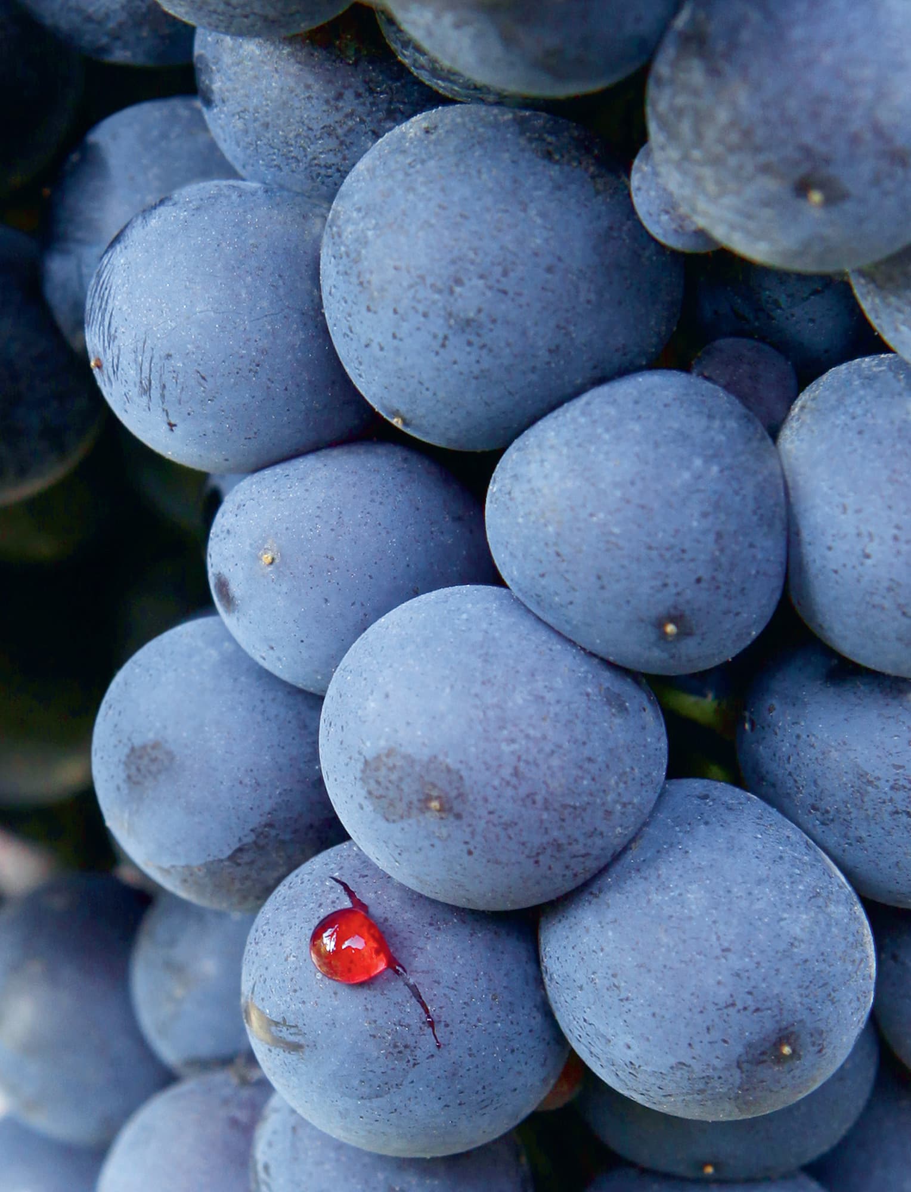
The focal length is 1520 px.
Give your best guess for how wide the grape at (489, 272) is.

0.015m.

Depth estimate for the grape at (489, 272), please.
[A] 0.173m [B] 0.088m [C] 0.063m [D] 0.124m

C

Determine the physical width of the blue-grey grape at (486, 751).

0.015m.

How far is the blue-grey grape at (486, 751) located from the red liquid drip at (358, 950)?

0.012m.

